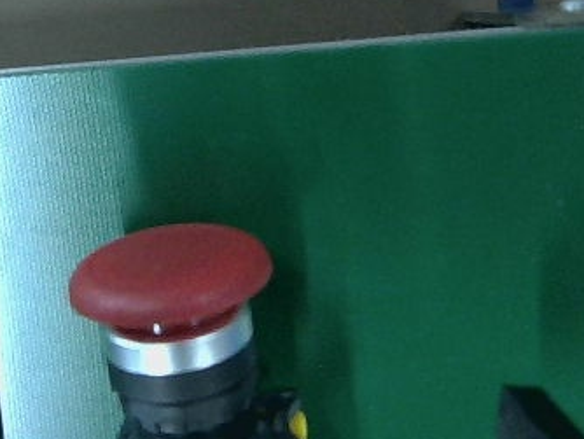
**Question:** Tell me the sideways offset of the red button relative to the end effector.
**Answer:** left by 1.3 centimetres

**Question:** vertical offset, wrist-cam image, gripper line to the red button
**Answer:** up by 2.8 centimetres

